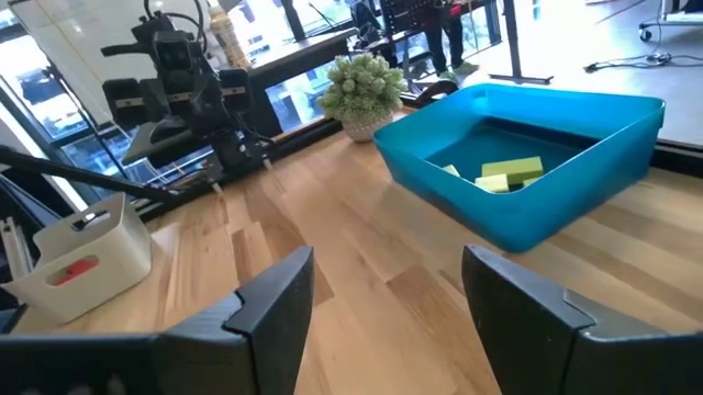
I need to move sideways to line up with the yellow-green block at <523, 169>, and the move is 6 inches to the right.
The yellow-green block at <523, 169> lies ahead of the gripper tips, along the gripper axis, by 10 inches.
